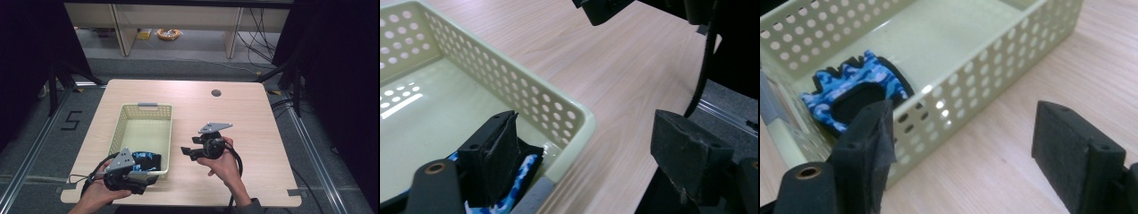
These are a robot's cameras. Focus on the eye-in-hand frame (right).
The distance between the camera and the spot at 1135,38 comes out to 27 centimetres.
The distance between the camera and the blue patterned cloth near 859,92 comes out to 26 centimetres.
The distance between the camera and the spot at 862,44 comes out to 34 centimetres.
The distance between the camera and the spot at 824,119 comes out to 24 centimetres.
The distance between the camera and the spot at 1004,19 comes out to 32 centimetres.
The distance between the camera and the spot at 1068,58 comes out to 27 centimetres.
